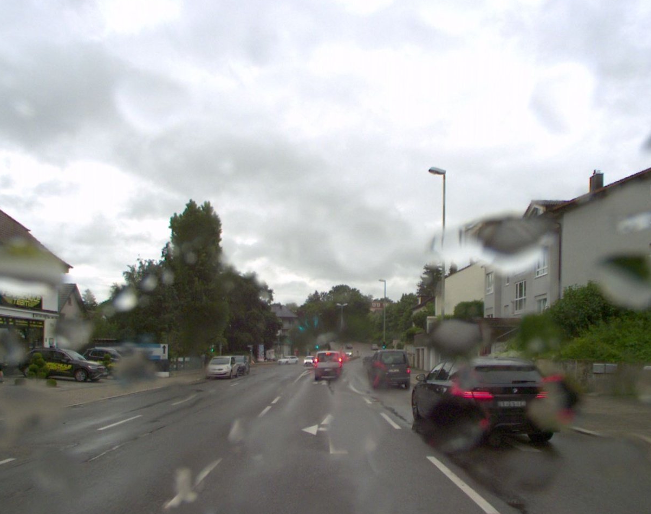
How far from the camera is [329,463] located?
7.06m

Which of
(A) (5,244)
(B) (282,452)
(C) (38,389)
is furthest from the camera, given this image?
(A) (5,244)

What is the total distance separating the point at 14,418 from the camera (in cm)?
1249

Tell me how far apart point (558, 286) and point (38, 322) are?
2997 centimetres

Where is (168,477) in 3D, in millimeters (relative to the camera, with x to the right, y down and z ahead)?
(-1978, 2716, 6159)

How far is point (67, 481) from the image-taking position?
20.0 ft

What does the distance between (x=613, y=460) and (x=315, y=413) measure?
7.52m

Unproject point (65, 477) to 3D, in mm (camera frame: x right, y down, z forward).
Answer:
(-3349, 2772, 6248)

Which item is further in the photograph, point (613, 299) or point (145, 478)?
point (613, 299)

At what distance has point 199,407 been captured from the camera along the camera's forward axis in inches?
604

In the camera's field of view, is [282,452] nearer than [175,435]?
Yes

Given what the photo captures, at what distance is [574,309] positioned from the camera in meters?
21.1

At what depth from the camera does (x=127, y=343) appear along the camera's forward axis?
34607 mm

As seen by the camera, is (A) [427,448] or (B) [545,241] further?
(B) [545,241]

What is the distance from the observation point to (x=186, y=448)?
8.32m

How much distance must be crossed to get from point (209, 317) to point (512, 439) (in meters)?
40.8

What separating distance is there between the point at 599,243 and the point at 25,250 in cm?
3180

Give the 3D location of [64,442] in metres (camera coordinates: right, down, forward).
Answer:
(-4.81, 3.35, 9.06)

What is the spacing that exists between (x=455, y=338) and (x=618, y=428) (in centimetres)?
3358

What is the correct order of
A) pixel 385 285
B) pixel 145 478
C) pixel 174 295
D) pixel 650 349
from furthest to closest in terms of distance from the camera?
pixel 385 285 → pixel 174 295 → pixel 650 349 → pixel 145 478

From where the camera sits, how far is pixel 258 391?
2195 cm

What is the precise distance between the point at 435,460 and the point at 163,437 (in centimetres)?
525

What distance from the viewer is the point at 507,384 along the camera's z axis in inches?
322
